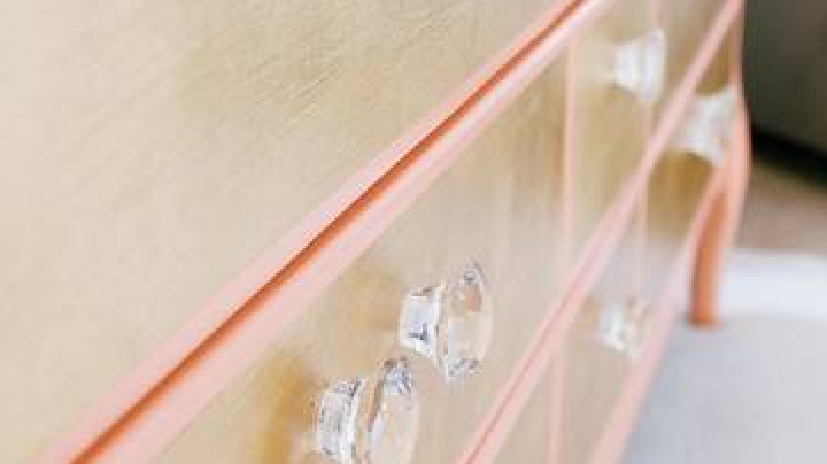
The distance between the camera and the curved dresser leg at 720,226 comes out to 80.1in.
The range from the camera to pixel 184,44 is 36.3in.
A string stretched from the curved dresser leg at 720,226 to pixel 157,113 would measure 47.4in.
The photo places pixel 44,366 at a depth of 34.6in.
